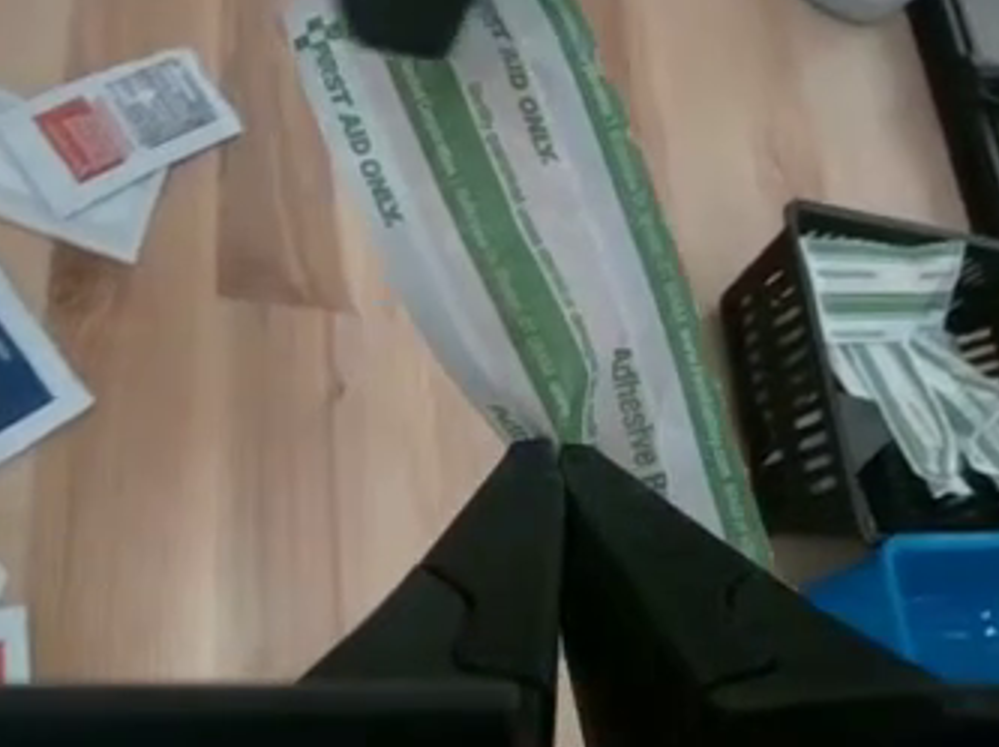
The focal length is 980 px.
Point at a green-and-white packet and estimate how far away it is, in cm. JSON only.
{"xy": [493, 172], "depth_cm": 11.1}
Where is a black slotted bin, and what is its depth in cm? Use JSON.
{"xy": [826, 490], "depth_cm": 29.6}
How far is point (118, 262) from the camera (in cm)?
25.8
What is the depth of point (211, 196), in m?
0.28
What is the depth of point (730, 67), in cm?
41.6
